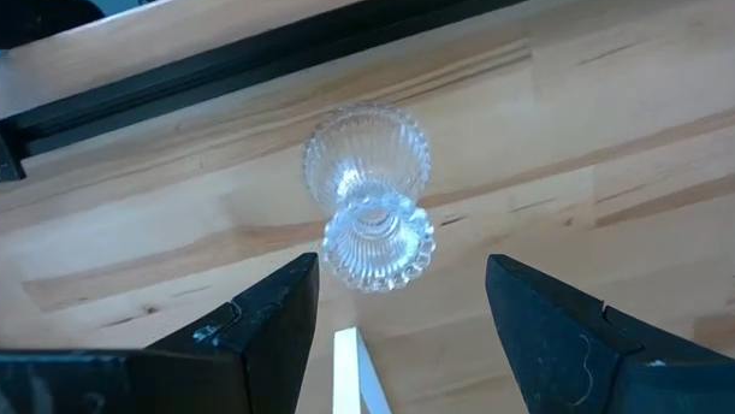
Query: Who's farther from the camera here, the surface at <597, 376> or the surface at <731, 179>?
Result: the surface at <731, 179>
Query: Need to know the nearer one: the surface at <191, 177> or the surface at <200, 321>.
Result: the surface at <200, 321>
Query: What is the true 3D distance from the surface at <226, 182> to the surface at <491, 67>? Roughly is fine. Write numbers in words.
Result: fifteen centimetres
